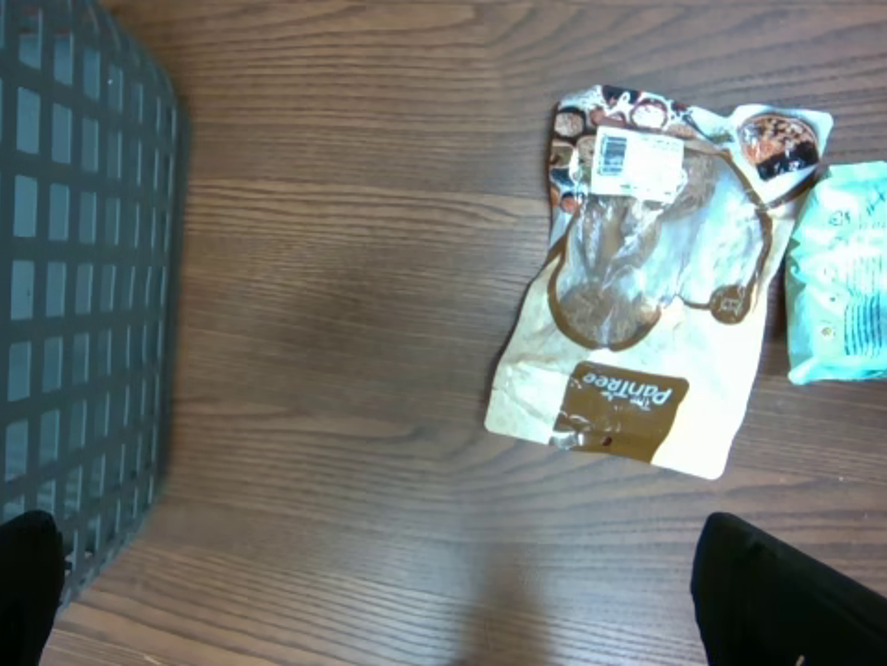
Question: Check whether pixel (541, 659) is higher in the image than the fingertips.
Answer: no

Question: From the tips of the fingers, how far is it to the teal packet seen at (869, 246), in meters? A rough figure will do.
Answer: 0.38

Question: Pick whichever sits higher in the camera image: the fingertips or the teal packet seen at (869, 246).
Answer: the teal packet seen at (869, 246)

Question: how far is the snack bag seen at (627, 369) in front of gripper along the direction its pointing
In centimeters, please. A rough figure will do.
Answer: 25

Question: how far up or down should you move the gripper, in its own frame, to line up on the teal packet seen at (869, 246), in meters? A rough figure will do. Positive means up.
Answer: -0.03

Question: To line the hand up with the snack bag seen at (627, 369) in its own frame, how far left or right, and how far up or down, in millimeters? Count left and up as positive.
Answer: -160, -110

